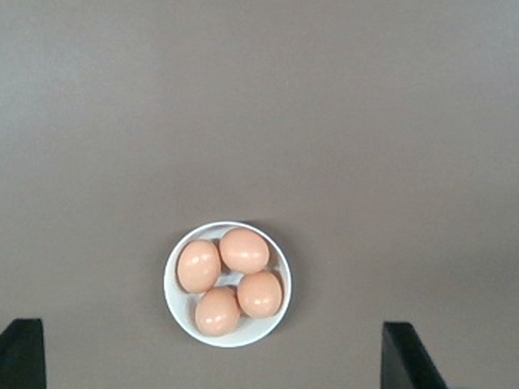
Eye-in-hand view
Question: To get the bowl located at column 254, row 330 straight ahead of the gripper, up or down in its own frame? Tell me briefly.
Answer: You'd move down.

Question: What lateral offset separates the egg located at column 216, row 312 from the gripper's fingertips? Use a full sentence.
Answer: Centering the tool tip on the egg located at column 216, row 312 calls for a sideways translation of 2.2 cm left.

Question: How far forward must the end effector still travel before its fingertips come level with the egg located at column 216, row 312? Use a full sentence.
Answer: The axial distance from the jaws to the egg located at column 216, row 312 is 35.3 cm.

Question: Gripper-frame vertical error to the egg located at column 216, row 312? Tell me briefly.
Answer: Move the gripper 15.5 cm down.

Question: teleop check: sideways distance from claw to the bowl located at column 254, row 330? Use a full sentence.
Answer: The side offset from the fingertips to the bowl located at column 254, row 330 works out to 1.3 cm right.

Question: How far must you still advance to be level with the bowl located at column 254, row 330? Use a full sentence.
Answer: In the pointing direction, the distance still to close between the jaws and the bowl located at column 254, row 330 is 35.9 cm.

